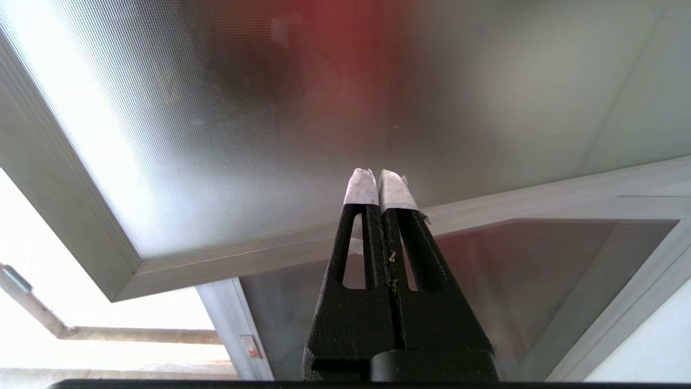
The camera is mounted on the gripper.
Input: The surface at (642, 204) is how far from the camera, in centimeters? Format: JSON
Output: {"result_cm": 39.6}
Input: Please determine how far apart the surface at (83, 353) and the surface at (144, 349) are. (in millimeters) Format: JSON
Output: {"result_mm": 217}
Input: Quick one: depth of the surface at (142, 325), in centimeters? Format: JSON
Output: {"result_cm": 104.7}
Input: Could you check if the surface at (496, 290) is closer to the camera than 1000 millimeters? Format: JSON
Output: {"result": true}
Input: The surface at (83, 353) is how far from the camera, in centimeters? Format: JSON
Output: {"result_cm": 110.7}
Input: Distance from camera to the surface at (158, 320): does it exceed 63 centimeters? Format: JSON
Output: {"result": true}
